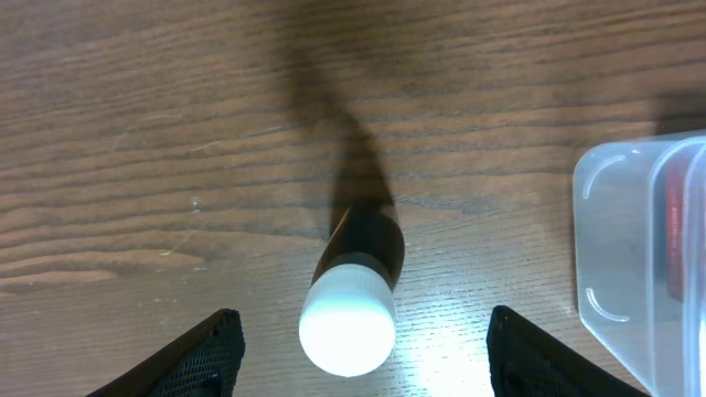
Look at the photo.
### In the actual world, the point at (82,221) is how far from the point at (599,157)?
a: 16.9 cm
b: 4.8 cm
c: 9.1 cm
d: 31.7 cm
d

### How far is the point at (569,17) from where the picture was taken?
a: 39.4 cm
b: 80.9 cm
c: 166.4 cm
d: 19.1 cm
d

### Estimate depth: the point at (82,221).
a: 71.0 cm
b: 40.2 cm
c: 12.9 cm
d: 22.8 cm
d

### quick check: the point at (629,151) or the point at (331,302) closer to cam?
a: the point at (331,302)
b: the point at (629,151)
a

### Could you estimate how far the point at (599,157) is from the camera?
a: 85.2 cm
b: 41.3 cm
c: 20.0 cm
c

### Distance of the point at (163,190) from the lens?
a: 22.1 cm
b: 10.2 cm
a

